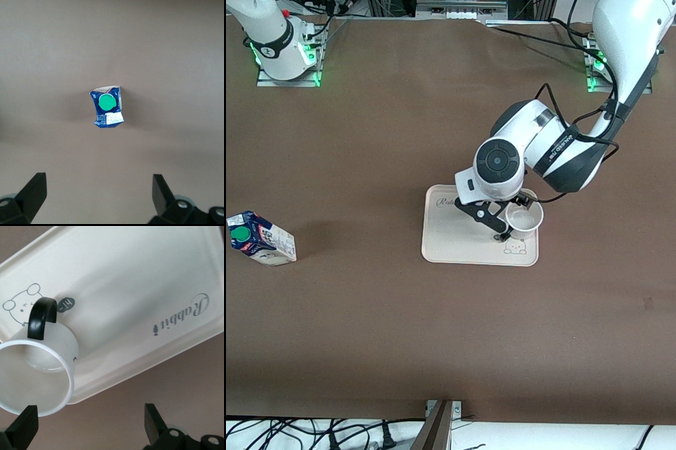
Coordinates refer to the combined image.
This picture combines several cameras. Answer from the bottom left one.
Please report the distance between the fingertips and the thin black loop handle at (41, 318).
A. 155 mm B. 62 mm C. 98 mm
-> C
